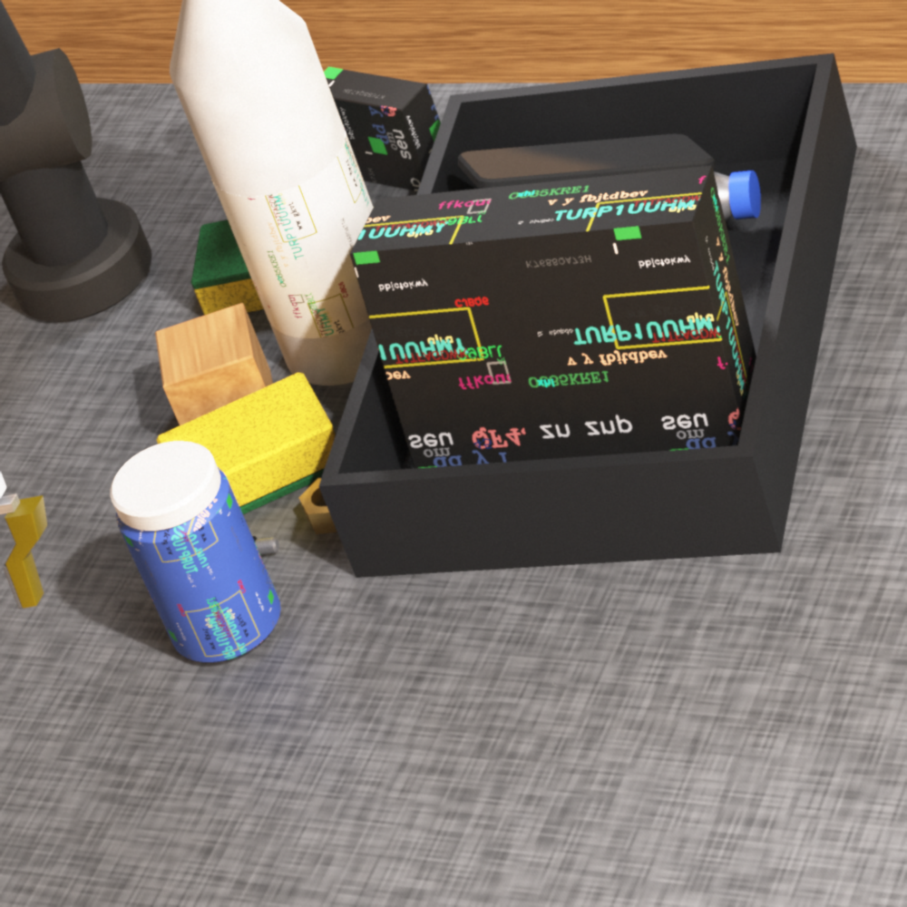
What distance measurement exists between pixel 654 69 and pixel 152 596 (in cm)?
176.8

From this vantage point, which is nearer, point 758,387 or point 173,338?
point 758,387

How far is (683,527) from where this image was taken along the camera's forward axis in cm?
188.8

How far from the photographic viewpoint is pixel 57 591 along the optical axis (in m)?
2.040

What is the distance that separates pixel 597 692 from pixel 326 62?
6.652 ft

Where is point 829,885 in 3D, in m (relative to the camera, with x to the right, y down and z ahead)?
(0.192, 0.221, 1.690)

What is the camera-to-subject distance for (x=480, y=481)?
6.219 ft

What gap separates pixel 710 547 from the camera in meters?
1.894

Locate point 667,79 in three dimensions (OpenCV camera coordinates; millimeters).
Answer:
(138, -242, 2138)

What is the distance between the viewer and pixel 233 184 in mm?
2024

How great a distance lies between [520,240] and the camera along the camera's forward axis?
189.3cm

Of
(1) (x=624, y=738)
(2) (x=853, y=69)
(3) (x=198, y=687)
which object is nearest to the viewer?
(1) (x=624, y=738)

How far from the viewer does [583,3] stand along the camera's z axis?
371.5 cm

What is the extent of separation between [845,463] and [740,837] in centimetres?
28.8

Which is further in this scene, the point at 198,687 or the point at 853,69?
the point at 853,69

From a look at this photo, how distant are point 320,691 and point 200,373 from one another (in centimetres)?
26.1

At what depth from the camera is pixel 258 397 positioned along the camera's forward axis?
6.794ft

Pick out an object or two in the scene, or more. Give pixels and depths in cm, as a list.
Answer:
- jar (194, 551): 188.7 cm
- phone (581, 160): 208.3 cm
